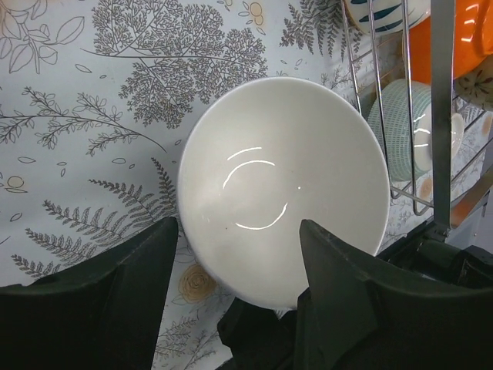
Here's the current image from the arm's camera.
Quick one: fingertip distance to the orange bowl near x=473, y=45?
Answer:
296 millimeters
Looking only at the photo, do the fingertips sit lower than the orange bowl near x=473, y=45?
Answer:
yes
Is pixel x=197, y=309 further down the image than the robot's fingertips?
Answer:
yes
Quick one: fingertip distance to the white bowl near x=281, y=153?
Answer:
65 millimeters
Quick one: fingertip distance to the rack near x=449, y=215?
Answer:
214 millimeters
